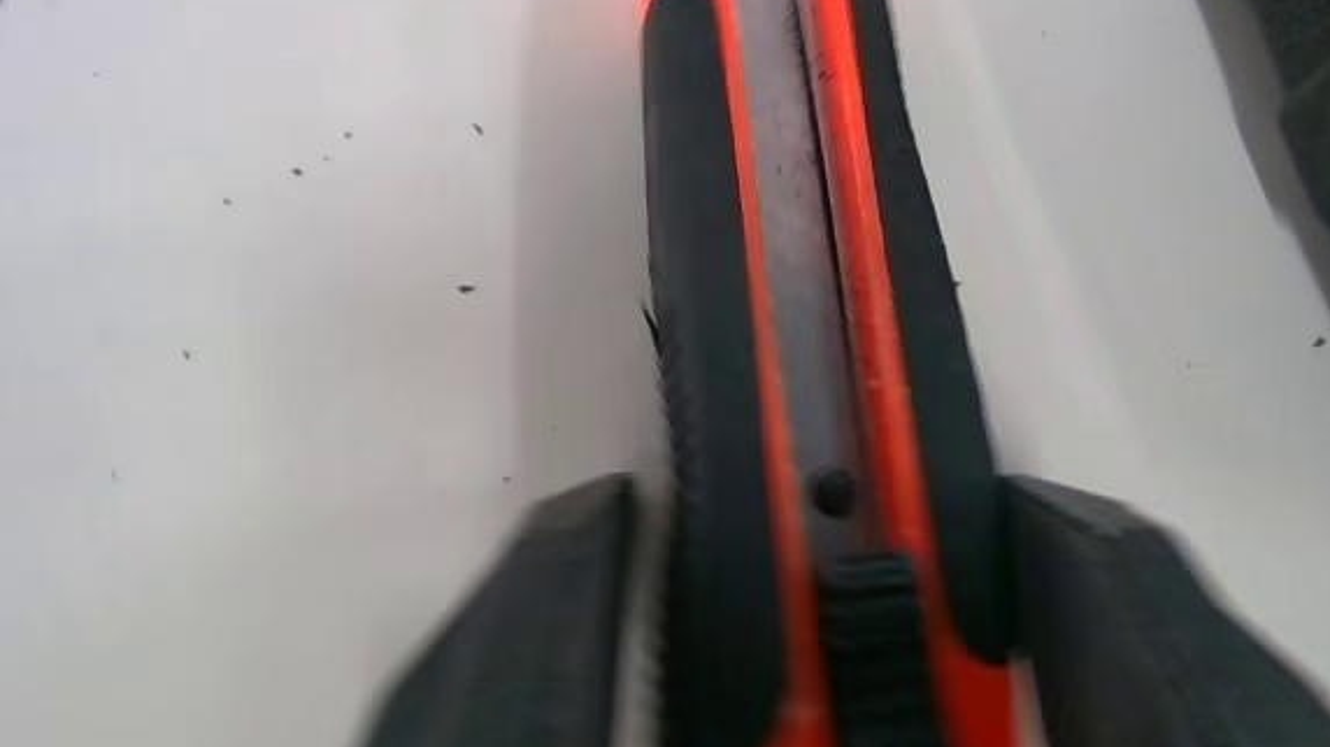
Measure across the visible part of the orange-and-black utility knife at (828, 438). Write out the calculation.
Physical size ≈ 3.2 cm
Opposite edges: (673, 440), (987, 436)
Size in pixels = √((987 − 673)² + (440 − 436)²) = 314 px
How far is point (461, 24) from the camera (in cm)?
10.8
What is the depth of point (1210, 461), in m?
0.105
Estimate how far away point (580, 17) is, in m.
0.109
